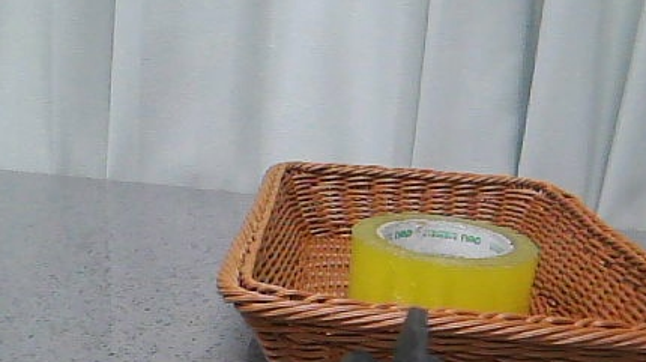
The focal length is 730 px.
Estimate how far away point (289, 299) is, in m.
0.30
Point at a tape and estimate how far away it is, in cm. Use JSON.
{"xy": [412, 259], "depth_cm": 39.1}
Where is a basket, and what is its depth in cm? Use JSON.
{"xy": [615, 329], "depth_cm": 31.3}
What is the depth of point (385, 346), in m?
0.31
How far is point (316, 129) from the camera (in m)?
0.78
